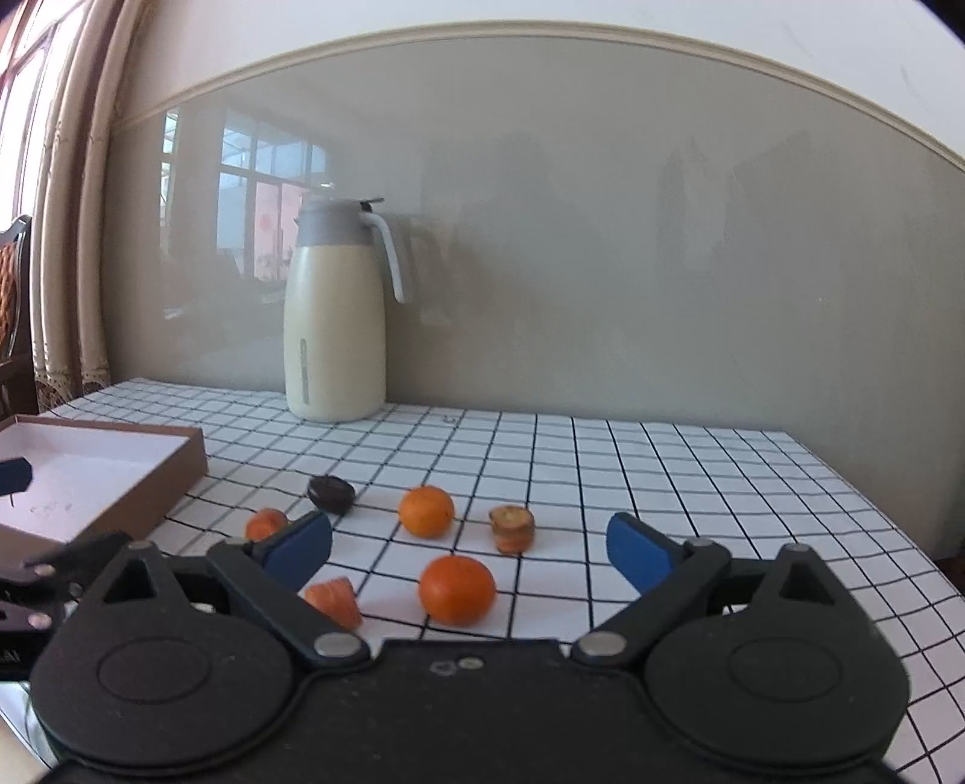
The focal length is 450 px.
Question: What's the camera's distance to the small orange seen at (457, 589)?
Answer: 224mm.

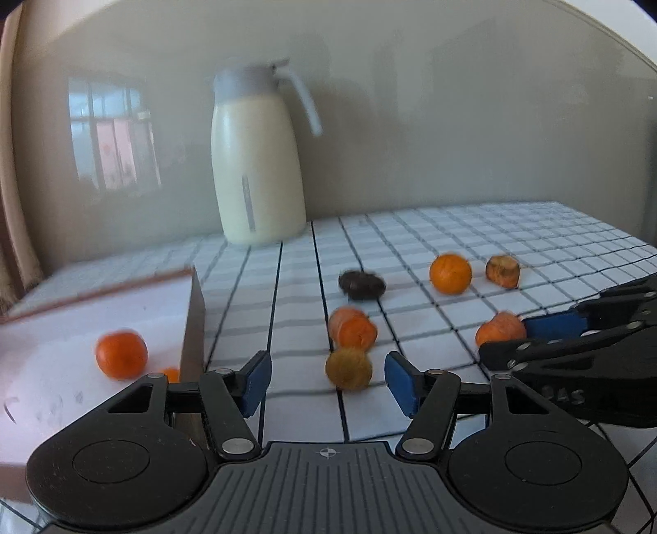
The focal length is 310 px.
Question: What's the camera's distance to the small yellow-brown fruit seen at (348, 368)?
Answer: 169mm.

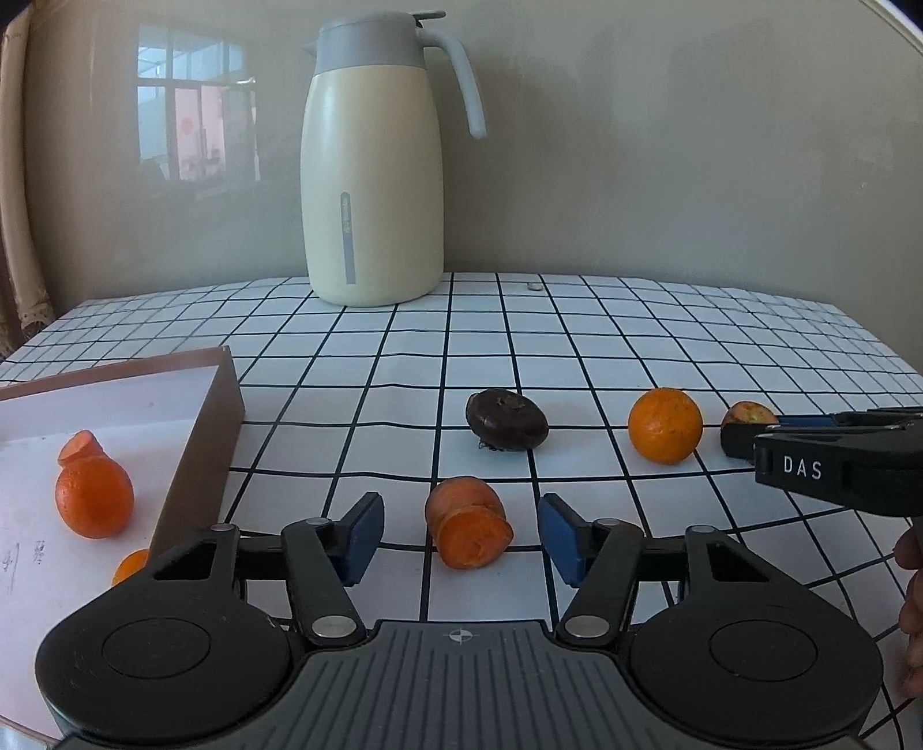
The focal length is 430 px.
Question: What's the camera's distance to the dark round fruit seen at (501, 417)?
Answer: 203mm.

